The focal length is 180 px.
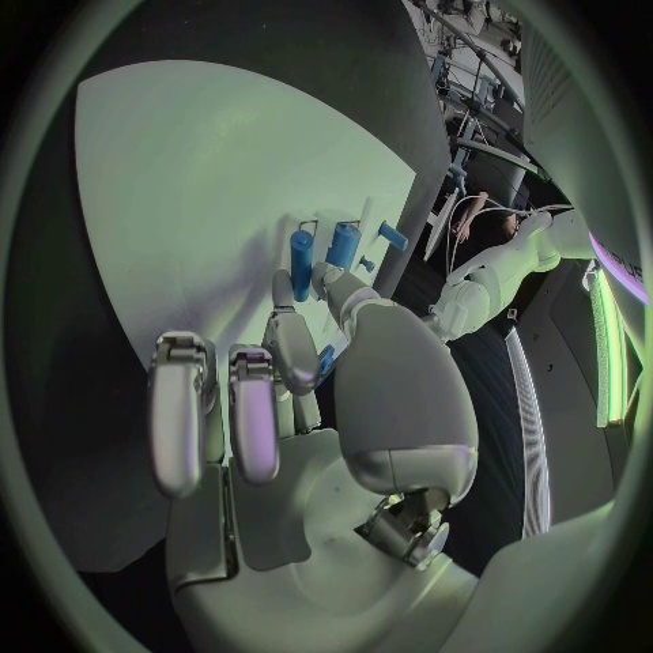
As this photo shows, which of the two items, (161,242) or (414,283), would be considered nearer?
(161,242)

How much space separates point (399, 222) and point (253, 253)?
311mm

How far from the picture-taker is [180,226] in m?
0.067

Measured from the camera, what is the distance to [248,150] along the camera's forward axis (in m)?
0.074

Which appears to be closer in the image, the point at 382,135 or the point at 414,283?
the point at 382,135

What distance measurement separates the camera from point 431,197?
1.502ft

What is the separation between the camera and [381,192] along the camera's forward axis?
7.94 inches

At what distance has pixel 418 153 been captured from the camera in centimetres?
23.0

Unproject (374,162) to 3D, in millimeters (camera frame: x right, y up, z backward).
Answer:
(55, 136, -160)

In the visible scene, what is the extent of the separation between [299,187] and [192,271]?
0.266 ft

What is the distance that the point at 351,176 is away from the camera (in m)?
0.145

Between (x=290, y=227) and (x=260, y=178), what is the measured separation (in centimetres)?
4.0

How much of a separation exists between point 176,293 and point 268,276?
6.7cm

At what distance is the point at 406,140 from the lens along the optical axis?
0.600ft

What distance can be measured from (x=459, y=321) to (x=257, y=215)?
368 mm

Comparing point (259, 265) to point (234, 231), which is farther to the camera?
point (259, 265)

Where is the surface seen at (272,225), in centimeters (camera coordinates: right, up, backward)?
(-3.2, 5.3, -11.2)

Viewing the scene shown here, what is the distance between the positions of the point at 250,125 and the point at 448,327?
0.390 meters

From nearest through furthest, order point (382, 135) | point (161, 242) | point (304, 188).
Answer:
point (161, 242) → point (304, 188) → point (382, 135)

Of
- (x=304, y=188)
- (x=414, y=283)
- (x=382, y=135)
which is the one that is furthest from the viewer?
(x=414, y=283)

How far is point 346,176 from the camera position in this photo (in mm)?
140

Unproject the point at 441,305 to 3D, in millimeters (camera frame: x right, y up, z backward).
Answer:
(259, 34, -350)

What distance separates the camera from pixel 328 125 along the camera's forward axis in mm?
100
